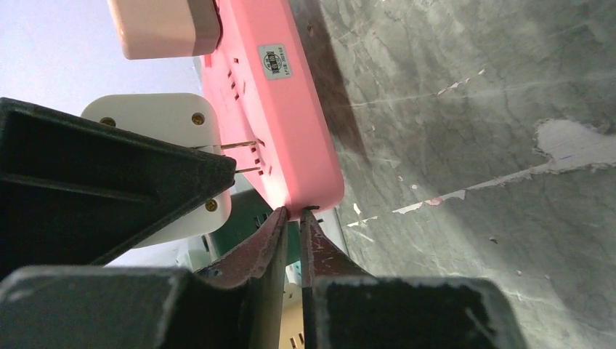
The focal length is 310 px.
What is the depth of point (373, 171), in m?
0.171
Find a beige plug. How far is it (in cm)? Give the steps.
Position in the image: (163, 25)
Endpoints: (116, 29), (221, 29)
Size in pixels = 221 − 116 = 105 px
Actual size ≈ 4.9 cm
Depth = focal length × actual size / size in pixels = 310 × 4.9 / 105 = 14.5 cm
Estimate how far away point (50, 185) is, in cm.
10.4
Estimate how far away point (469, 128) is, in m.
0.109
